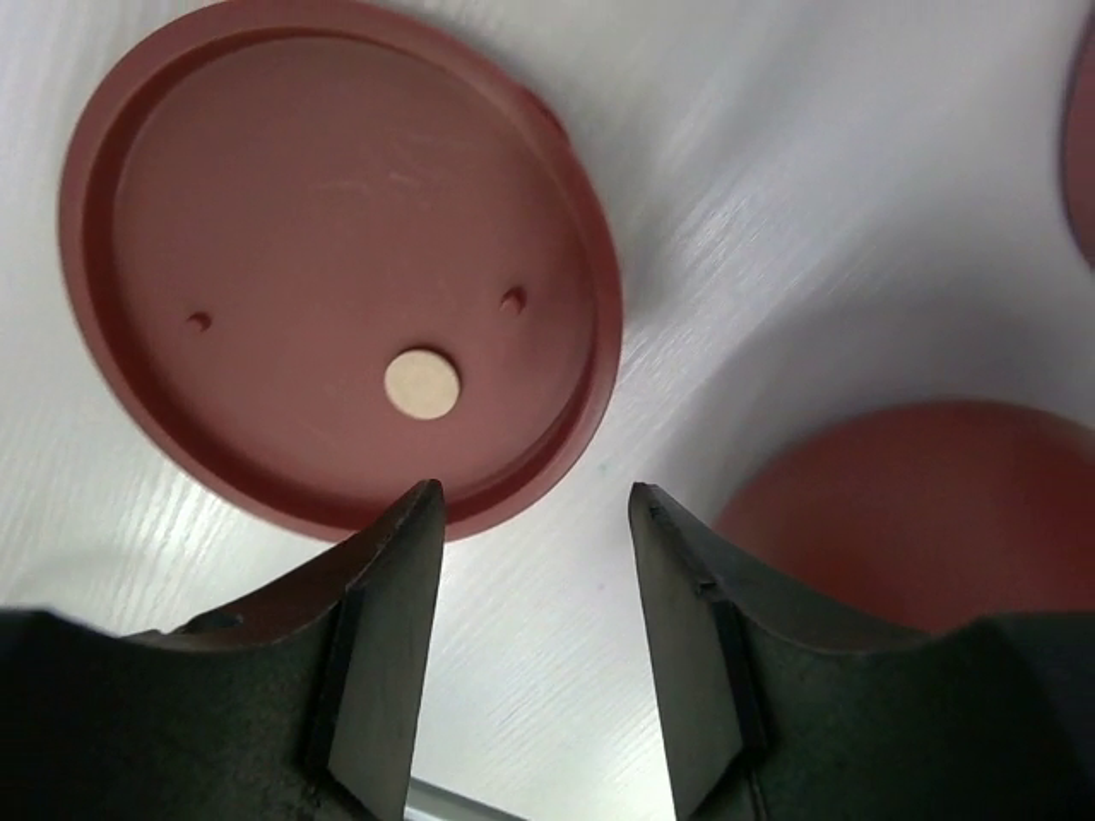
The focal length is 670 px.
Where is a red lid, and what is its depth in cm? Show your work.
Pixel: (334, 257)
Endpoints: (62, 270), (618, 270)
Span in pixels = 618 - 62 = 556 px
Actual span ≈ 14.1 cm
Depth = focal length * actual span / span in pixels = 670 * 14.1 / 556 = 17.0 cm
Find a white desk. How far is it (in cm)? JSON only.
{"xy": [804, 223], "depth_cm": 16.9}
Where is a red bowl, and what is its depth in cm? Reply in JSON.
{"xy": [907, 505], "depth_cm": 15.8}
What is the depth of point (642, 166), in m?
0.163
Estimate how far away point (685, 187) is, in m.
0.165
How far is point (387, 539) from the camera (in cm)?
10.8
